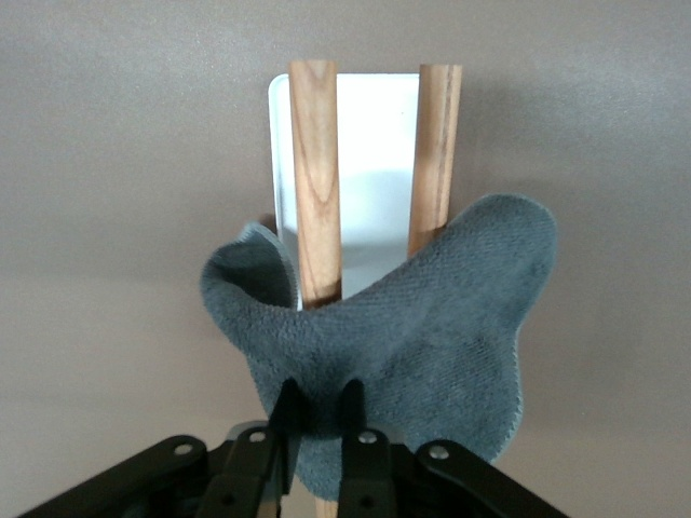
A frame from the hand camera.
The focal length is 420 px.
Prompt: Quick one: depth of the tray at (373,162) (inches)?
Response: 10.0 inches or so.

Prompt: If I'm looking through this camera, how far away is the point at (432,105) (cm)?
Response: I'd estimate 14.8 centimetres.

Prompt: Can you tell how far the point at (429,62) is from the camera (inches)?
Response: 9.3 inches.

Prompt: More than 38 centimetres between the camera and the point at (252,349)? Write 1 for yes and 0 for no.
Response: 0

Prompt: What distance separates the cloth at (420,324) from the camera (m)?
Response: 0.166 metres, roughly.

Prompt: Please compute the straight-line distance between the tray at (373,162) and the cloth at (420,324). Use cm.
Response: That's roughly 12.4 centimetres.

